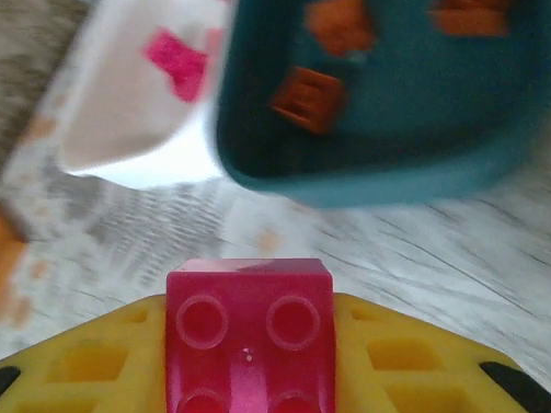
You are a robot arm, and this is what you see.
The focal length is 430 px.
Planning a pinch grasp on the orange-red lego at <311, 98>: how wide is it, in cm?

3.9

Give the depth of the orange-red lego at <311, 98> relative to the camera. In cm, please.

26.4

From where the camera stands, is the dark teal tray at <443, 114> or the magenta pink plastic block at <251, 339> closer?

magenta pink plastic block

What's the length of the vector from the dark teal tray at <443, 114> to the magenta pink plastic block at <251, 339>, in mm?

193

